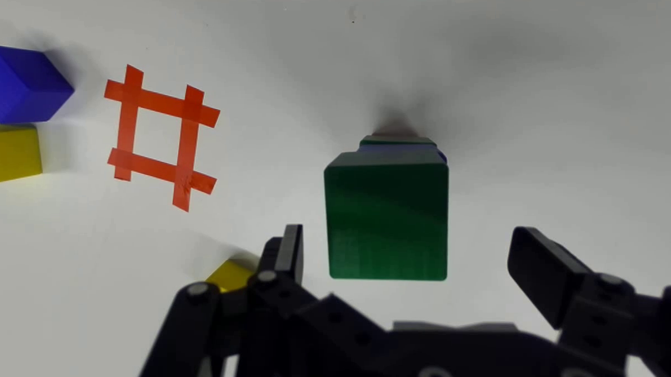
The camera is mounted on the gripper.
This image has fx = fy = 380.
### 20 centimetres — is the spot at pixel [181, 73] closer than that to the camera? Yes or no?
No.

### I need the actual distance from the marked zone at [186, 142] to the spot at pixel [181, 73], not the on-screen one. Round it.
The straight-line distance between the marked zone at [186, 142] and the spot at pixel [181, 73] is 7 centimetres.

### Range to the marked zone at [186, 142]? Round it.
The marked zone at [186, 142] has a depth from the camera of 38 centimetres.

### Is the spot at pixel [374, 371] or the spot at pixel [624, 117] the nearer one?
When the spot at pixel [374, 371] and the spot at pixel [624, 117] are compared by distance to the camera, the closer is the spot at pixel [374, 371].

